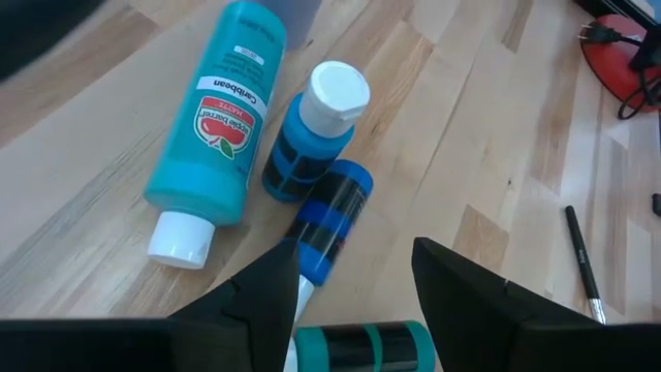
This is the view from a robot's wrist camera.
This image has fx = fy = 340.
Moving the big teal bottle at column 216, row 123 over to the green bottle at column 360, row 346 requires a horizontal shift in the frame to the right.
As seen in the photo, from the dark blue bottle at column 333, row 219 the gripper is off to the right.
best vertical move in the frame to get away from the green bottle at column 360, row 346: up
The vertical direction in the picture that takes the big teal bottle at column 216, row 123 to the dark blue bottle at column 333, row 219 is down.
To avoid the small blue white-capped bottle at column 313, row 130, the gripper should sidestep right.
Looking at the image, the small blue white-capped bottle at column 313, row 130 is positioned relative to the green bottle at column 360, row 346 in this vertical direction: up.
